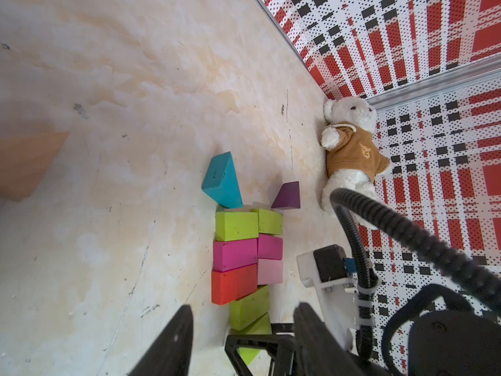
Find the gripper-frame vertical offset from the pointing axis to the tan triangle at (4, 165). up by 51 mm
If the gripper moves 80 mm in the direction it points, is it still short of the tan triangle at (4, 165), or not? no
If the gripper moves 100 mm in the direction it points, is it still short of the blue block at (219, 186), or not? yes
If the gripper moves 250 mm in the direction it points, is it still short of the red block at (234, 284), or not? no
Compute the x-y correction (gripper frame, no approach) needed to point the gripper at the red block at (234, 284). left by 9 mm, down by 102 mm
